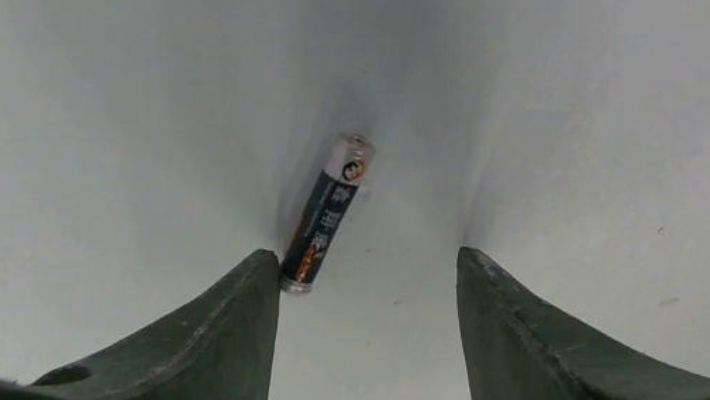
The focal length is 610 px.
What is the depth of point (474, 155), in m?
0.15
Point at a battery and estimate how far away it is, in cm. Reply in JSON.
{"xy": [345, 166], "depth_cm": 14.7}
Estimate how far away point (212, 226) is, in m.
0.16
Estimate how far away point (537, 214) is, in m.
0.15
